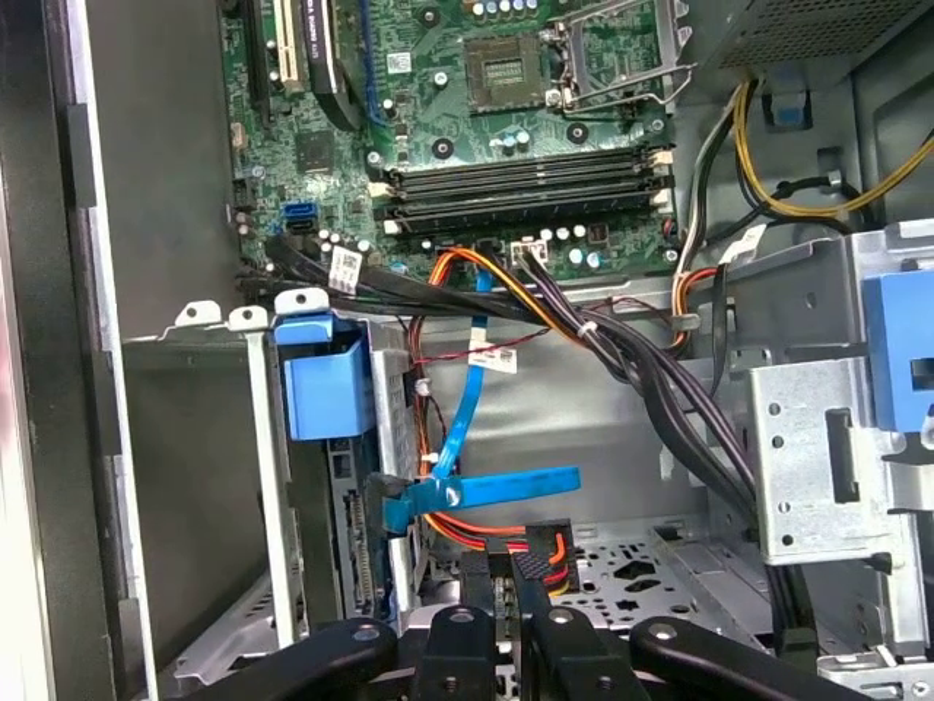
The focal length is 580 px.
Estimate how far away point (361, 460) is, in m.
0.19
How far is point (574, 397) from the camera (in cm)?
33.6
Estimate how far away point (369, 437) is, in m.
0.20
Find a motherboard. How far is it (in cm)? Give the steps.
Location: (403, 130)
Opposite edges: (231, 140), (670, 140)
Size in pixels = 670 − 231 = 439 px
Actual size ≈ 24.3 cm
Distance = focal length × actual size ÷ size in pixels = 580 × 24.3 ÷ 439 = 32.1 cm
